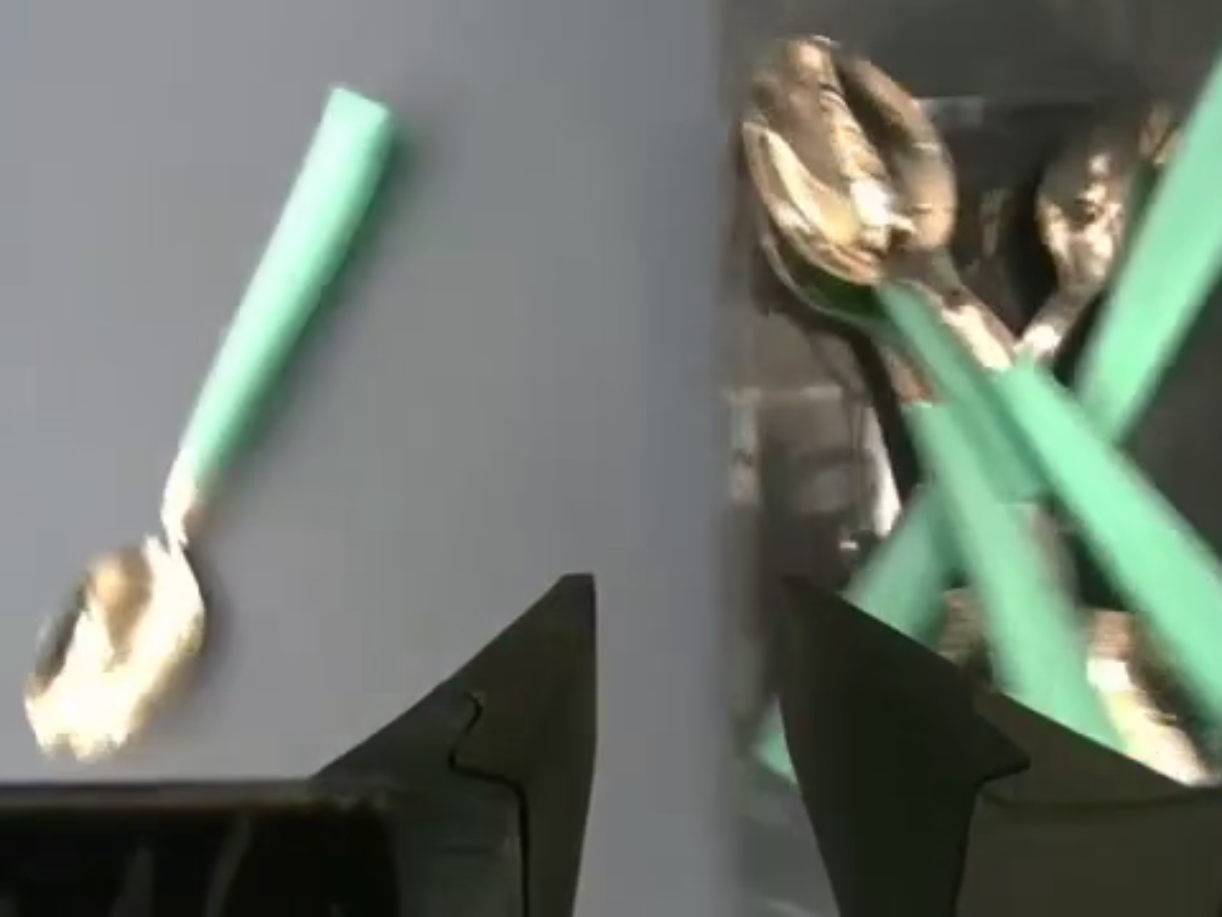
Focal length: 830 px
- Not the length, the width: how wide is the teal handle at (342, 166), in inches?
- I'd say 0.7 inches.
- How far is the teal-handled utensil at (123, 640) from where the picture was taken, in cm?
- 22.7 centimeters from the camera.
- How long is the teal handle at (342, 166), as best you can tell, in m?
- Approximately 0.118 meters.
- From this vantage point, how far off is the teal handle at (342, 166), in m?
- I'd say 0.220 meters.
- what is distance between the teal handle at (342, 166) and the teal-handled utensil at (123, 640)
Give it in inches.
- It's about 5.6 inches.
